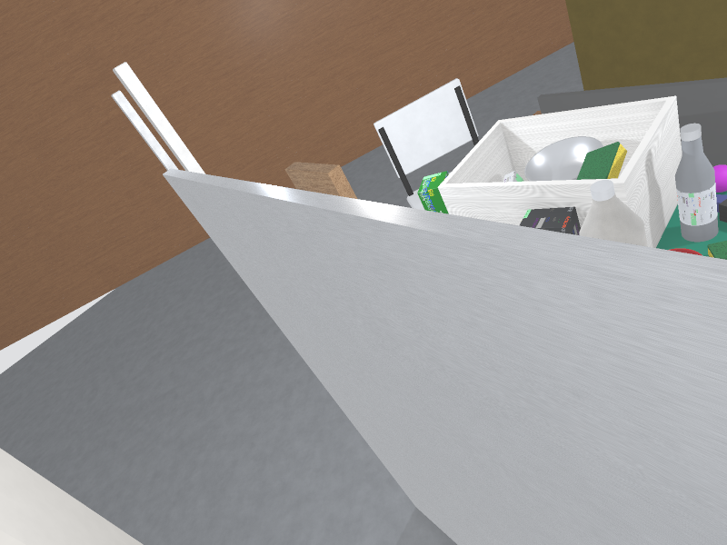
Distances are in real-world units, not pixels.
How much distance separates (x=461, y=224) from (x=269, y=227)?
0.356 meters

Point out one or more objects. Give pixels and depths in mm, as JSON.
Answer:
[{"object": "bottle", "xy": [695, 188], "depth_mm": 867}, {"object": "bowl", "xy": [561, 159], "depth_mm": 1103}]

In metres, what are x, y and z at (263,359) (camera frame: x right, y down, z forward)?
(-0.555, 0.479, 2.647)

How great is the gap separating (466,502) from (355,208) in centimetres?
71.1

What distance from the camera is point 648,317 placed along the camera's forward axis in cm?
23.2

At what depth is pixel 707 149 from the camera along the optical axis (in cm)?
123.9

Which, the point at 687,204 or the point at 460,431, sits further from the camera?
the point at 687,204

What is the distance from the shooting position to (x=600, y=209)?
0.689m

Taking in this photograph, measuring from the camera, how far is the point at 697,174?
85.4cm

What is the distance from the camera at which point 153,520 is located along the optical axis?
2081 millimetres

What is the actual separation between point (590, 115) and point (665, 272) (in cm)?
99.9

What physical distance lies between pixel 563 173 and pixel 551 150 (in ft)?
0.233

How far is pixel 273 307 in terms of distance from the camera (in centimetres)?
101.7

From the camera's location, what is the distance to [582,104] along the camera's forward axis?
140.9 cm

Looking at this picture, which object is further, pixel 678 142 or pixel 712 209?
pixel 678 142

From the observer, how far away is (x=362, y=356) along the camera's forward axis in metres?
0.722

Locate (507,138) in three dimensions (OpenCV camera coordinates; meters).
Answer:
(0.375, -0.349, 1.247)

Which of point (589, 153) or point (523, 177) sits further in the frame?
point (523, 177)
